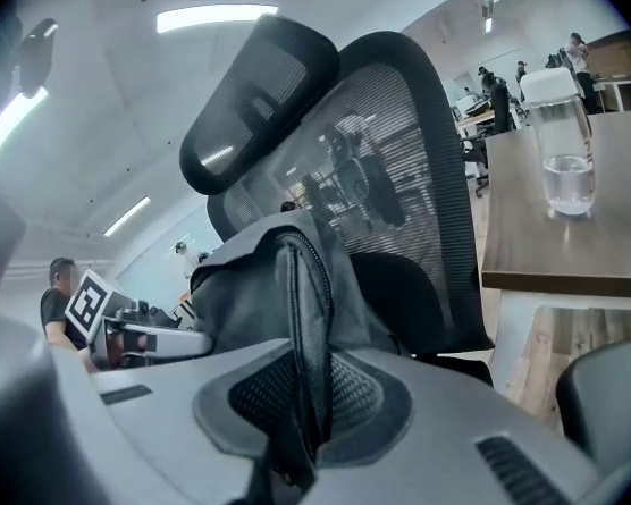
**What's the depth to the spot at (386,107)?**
Somewhere near 6.5 inches.

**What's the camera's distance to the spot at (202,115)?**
Somewhere near 10.3 inches.

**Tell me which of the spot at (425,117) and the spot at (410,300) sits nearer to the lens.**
It's the spot at (425,117).

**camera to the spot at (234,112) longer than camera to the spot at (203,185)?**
Nope.

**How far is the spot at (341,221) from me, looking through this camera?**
Roughly 10.1 inches from the viewpoint.

